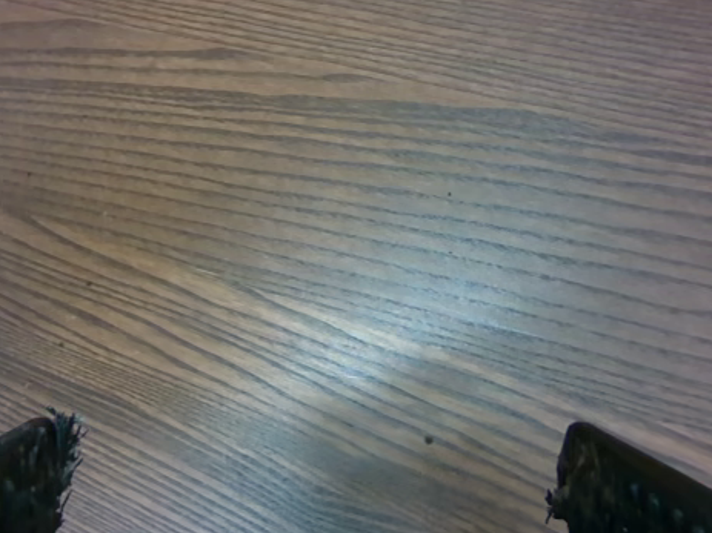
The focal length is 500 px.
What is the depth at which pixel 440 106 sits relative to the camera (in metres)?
0.246

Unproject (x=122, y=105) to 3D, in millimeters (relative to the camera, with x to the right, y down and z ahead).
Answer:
(-130, -90, 267)

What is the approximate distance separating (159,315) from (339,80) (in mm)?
150

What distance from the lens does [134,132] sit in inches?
10.35

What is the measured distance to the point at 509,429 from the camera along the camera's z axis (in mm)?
214

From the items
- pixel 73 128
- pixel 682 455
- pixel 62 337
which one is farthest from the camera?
pixel 73 128

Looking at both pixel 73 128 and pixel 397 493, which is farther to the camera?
pixel 73 128

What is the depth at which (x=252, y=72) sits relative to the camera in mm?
261

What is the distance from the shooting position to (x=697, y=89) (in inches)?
9.19

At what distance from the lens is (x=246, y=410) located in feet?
0.745

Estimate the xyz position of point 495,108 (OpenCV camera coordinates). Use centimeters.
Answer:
(6.6, -7.6, 24.2)

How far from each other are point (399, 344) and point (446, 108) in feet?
0.381

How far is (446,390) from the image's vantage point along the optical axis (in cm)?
22.0

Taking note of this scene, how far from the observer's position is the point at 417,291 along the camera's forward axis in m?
0.229

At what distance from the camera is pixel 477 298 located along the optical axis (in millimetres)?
226

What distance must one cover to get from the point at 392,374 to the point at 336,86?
0.145 m

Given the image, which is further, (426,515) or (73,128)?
(73,128)

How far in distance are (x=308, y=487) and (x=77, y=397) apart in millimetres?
123

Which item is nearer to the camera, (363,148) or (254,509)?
(254,509)

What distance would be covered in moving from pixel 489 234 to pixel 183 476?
179 millimetres

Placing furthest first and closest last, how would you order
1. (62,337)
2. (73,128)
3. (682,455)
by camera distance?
(73,128) → (62,337) → (682,455)

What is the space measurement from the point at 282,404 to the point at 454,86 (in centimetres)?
17.3

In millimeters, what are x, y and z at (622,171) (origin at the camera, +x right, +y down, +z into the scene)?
(118, -42, 230)
